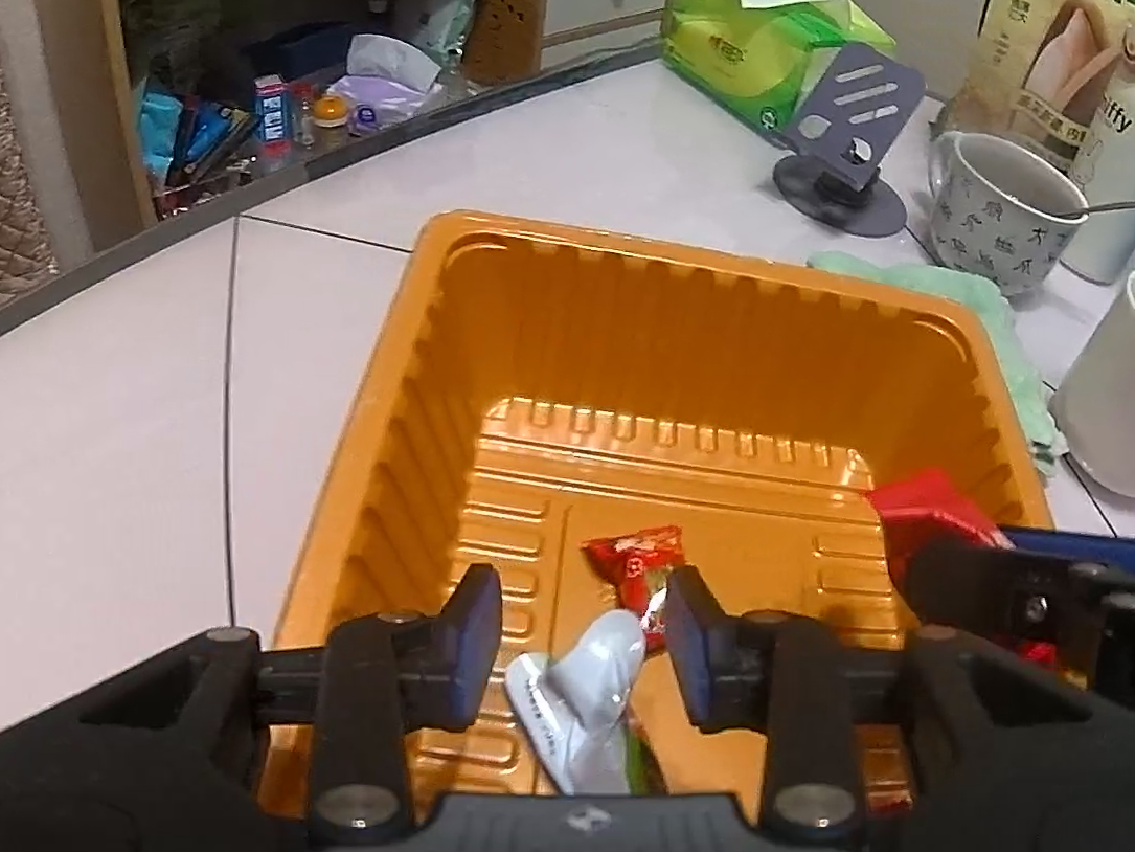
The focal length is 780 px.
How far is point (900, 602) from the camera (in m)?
0.262
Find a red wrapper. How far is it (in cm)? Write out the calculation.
Position in the image: (634, 563)
Edge pixels: (631, 534), (654, 651)
Size in the image = √((654 − 631)² + (651 − 534)²) = 119 px
Actual size ≈ 3.9 cm
Depth = focal length × actual size ÷ size in the image = 780 × 3.9 ÷ 119 = 25.6 cm
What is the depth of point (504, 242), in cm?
26.8
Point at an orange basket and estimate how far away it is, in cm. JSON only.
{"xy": [558, 388], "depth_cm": 29.9}
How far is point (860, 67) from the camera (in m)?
0.401
